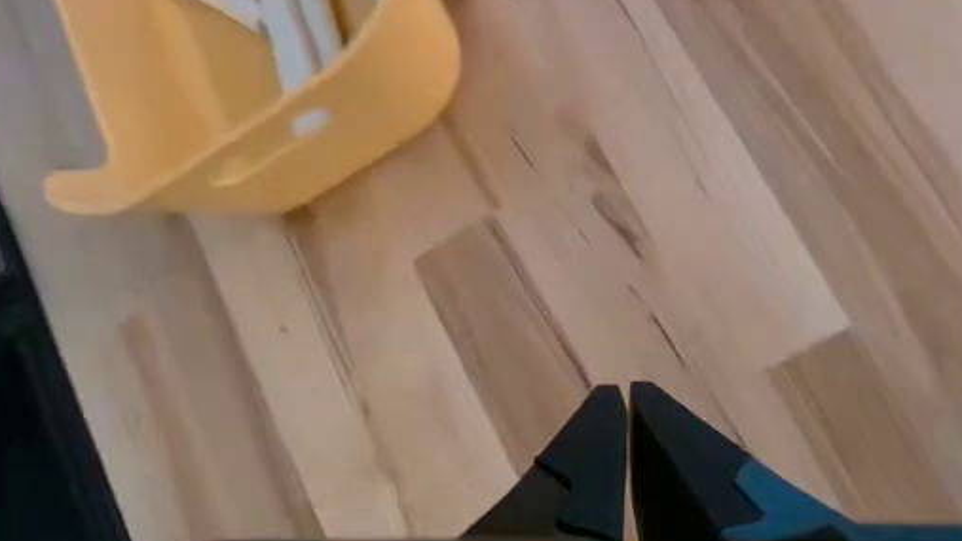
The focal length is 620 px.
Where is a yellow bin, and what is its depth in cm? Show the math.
Pixel: (194, 111)
Endpoints: (88, 88), (452, 88)
Span in the image = 452 − 88 = 364 px
True span ≈ 14.6 cm
Depth = focal length × true span / span in the image = 620 × 14.6 / 364 = 24.9 cm
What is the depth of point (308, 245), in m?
0.26
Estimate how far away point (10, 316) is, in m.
0.29
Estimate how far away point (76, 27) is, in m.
0.25
